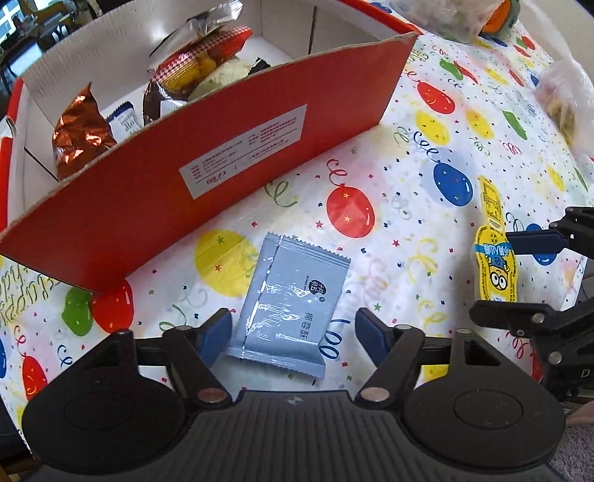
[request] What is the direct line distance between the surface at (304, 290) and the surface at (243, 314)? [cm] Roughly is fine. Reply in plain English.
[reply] The segment joining the surface at (304, 290) and the surface at (243, 314) has a length of 4 cm.
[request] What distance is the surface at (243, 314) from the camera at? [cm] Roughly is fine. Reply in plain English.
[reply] The distance from the camera to the surface at (243, 314) is 16 cm.
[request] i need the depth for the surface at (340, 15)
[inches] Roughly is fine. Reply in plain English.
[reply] Along the camera's viewing axis, the surface at (340, 15) is 7 in out.
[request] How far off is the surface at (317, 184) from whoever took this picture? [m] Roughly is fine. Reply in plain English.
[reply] In this image, the depth of the surface at (317, 184) is roughly 0.21 m.
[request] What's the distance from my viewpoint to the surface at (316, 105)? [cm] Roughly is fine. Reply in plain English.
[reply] Measured from the camera, the surface at (316, 105) is 15 cm away.
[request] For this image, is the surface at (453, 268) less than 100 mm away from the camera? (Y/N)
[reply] N.
